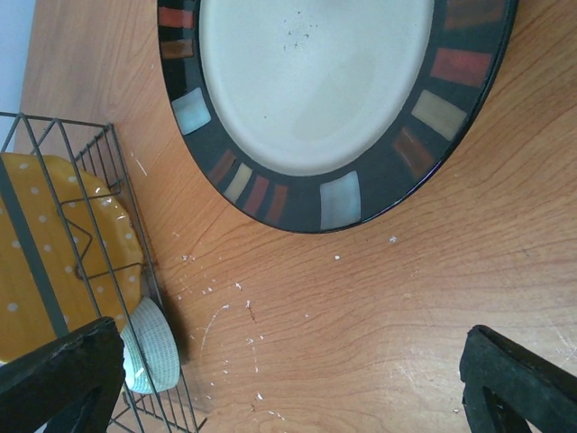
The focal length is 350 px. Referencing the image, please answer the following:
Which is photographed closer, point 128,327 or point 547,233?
point 547,233

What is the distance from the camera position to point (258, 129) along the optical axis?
9.10 inches

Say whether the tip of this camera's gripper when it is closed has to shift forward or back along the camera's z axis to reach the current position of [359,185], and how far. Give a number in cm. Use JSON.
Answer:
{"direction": "forward", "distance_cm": 8.5}

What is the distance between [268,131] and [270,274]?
0.11 m

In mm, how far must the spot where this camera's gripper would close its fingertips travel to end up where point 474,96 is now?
109

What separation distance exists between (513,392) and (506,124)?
4.66 inches

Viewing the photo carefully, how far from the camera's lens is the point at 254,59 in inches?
8.67

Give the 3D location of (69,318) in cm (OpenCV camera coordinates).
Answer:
(-19.7, 9.4, 31.6)

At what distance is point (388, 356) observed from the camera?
0.22m

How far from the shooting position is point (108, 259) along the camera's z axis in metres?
0.35

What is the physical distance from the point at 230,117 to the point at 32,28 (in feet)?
1.39

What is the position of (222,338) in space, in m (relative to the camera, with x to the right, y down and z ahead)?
(-0.065, 0.122, 0.348)

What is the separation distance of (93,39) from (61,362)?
0.40 m

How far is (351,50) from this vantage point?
0.18m

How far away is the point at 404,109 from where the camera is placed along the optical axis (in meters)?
0.16

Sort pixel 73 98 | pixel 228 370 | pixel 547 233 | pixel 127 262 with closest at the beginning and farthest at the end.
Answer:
pixel 547 233 < pixel 228 370 < pixel 127 262 < pixel 73 98

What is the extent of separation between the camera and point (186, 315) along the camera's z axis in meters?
0.39

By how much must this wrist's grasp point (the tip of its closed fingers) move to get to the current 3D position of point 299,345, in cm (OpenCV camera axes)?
(0.8, 7.0, 17.9)

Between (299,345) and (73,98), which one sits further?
(73,98)

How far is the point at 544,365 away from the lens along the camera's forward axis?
0.07 m

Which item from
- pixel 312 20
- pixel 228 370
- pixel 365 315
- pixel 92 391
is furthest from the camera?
pixel 228 370

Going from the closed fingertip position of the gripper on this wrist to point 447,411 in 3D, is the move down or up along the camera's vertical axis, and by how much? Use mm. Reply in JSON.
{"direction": "down", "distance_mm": 83}

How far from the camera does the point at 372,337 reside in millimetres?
226

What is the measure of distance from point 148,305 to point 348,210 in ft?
0.96

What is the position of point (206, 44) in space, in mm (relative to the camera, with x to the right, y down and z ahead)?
(-56, -116, 240)

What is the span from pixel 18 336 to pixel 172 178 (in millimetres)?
177

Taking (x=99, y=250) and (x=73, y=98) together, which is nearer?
(x=99, y=250)
